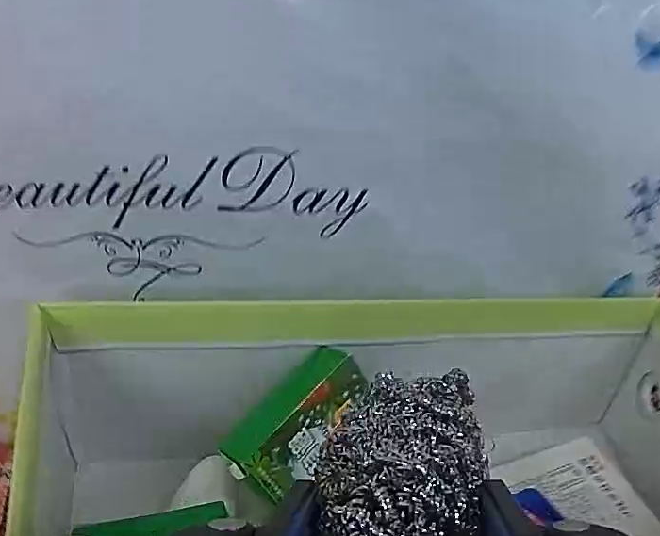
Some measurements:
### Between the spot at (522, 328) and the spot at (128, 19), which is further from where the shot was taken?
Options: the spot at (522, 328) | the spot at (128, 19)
the spot at (522, 328)

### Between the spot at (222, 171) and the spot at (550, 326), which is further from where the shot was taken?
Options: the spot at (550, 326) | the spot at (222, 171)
the spot at (550, 326)

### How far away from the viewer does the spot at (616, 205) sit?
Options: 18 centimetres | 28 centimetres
28 centimetres

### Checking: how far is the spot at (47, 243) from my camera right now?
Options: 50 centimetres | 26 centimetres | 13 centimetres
26 centimetres

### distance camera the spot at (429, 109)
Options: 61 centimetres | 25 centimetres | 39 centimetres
25 centimetres

